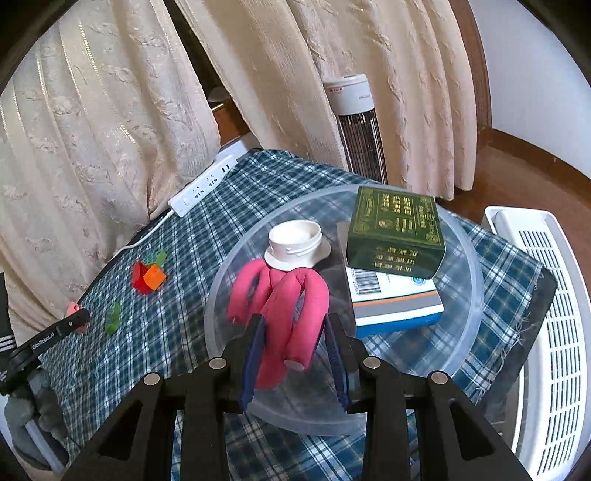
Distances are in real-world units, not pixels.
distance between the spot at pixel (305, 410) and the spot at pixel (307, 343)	0.07 m
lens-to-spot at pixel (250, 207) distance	0.35 m
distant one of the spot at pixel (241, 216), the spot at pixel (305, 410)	the spot at pixel (241, 216)
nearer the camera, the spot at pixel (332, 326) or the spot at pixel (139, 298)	the spot at pixel (332, 326)
